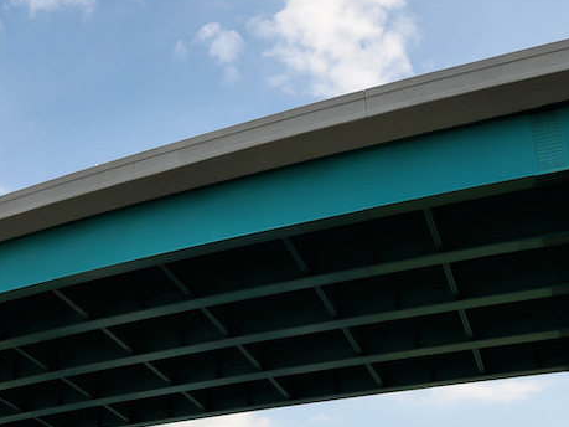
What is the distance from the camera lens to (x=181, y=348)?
19156 millimetres

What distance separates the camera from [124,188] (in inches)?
640

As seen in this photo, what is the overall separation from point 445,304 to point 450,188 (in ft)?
12.5

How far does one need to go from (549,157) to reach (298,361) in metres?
8.50

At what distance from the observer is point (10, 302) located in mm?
18856

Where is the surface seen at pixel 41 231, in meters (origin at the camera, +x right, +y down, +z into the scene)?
(-5.24, 0.39, 17.40)

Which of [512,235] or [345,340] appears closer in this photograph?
[512,235]

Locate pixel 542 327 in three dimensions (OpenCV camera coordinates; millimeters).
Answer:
(5713, 2609, 19050)

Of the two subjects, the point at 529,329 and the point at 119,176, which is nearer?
the point at 119,176

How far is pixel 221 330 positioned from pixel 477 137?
290 inches

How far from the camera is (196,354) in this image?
20630 mm

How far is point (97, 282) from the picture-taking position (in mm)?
18410

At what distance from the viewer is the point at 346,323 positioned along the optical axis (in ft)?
59.0

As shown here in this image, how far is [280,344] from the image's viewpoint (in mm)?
20682

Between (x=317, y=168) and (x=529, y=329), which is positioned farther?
(x=529, y=329)

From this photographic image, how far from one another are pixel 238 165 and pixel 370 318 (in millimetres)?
4744

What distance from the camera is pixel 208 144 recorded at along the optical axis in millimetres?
15815

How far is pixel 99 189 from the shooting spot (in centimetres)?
1628

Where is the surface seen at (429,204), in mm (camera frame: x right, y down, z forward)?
(2465, -104, 14828)

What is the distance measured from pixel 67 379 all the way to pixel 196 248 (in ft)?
25.2

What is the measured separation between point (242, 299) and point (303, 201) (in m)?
3.13
